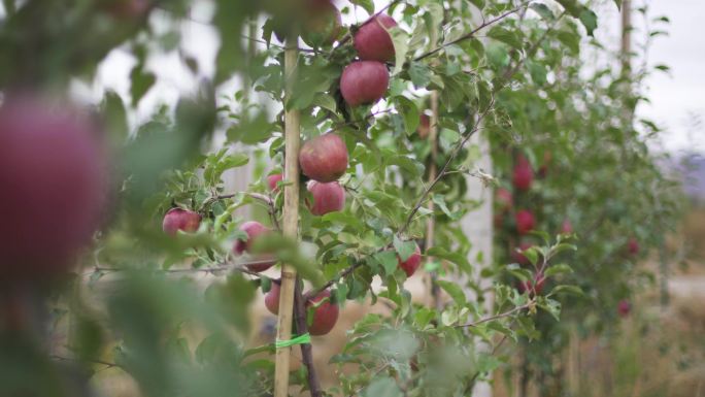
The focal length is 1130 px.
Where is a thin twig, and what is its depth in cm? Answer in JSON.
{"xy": [499, 315], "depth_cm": 191.8}
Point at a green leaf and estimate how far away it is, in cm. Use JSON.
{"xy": [399, 48], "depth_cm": 157.8}
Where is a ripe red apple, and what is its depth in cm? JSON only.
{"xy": [248, 244], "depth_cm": 157.1}
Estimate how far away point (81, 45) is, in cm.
89.2
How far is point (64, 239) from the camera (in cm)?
86.5
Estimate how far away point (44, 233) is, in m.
0.86
